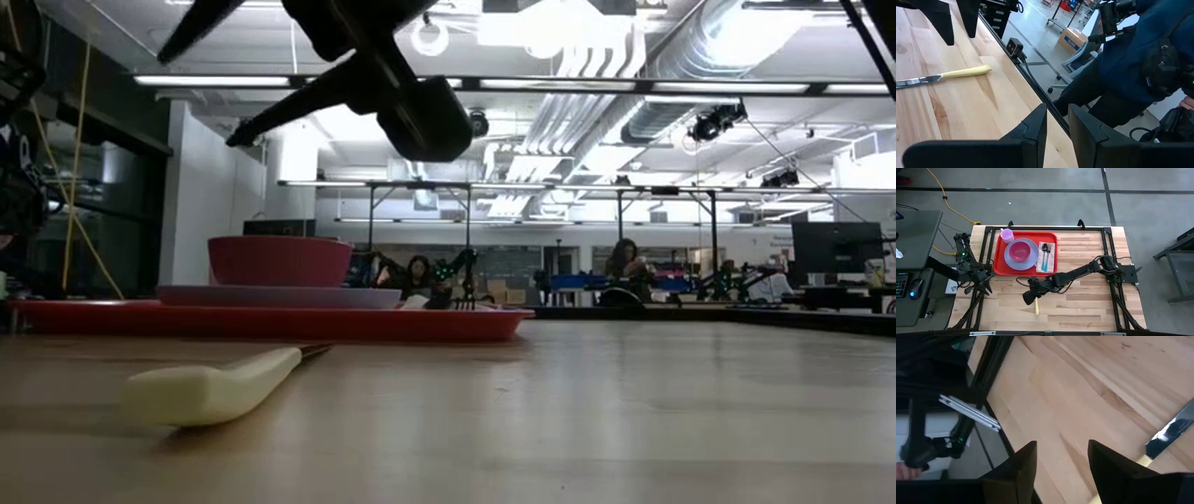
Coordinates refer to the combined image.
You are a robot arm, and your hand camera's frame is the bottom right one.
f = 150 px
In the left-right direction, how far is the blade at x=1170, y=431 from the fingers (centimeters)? right 12 cm
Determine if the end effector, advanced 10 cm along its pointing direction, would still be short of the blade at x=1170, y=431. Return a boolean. false
